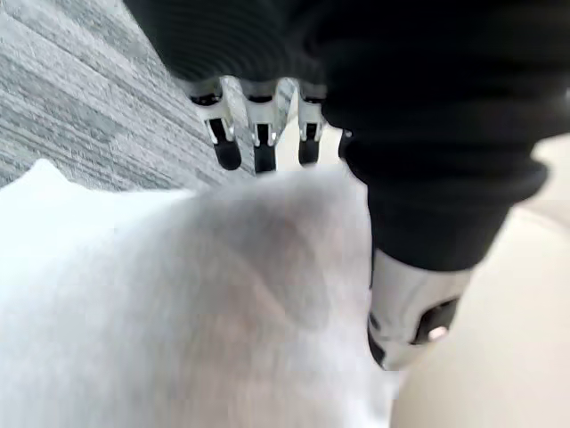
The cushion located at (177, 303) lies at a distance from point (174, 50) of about 4 inches.
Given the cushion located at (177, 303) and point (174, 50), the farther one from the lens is the cushion located at (177, 303).
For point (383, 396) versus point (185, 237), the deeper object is point (185, 237).
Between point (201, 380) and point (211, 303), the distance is 1 inch.
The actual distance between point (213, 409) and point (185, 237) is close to 3 inches.
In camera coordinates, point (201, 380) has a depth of 4 inches.
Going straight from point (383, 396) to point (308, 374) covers 1 inch.
